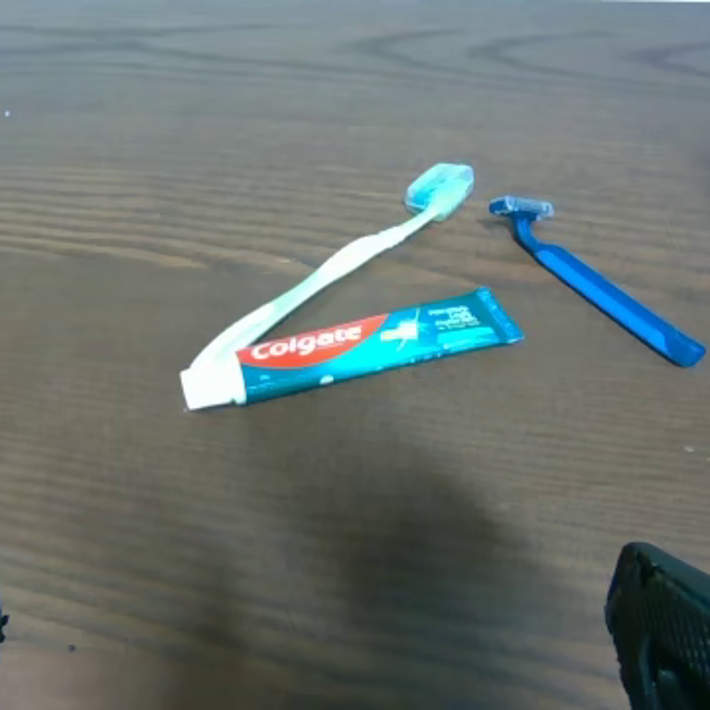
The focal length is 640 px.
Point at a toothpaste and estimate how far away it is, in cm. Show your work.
Location: (450, 326)
Edges: (185, 387), (506, 313)
Apparent size = √((506 - 185)² + (387 - 313)²) = 329 px
True size ≈ 14.3 cm
Depth = focal length · true size / apparent size = 640 · 14.3 / 329 = 27.8 cm
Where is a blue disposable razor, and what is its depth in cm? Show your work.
Location: (525, 210)
Edges: (505, 196), (687, 365)
Apparent size = √((687 - 505)² + (365 - 196)²) = 248 px
True size ≈ 11.7 cm
Depth = focal length · true size / apparent size = 640 · 11.7 / 248 = 30.2 cm
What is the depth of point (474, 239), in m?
0.328
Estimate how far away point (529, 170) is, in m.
0.367
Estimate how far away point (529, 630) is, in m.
0.205
